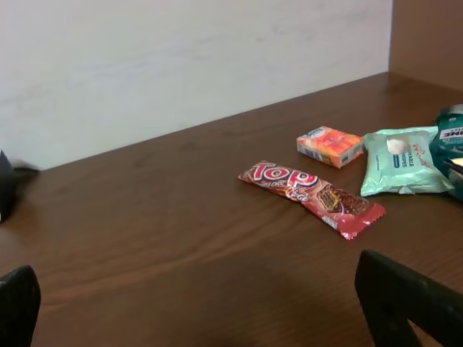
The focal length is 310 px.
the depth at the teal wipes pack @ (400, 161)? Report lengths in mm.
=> 336 mm
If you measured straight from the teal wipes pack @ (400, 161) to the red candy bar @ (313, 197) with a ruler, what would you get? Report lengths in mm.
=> 101 mm
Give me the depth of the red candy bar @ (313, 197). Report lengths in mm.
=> 343 mm
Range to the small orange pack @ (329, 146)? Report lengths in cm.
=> 40.8 cm
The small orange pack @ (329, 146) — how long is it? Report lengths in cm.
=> 8.2 cm
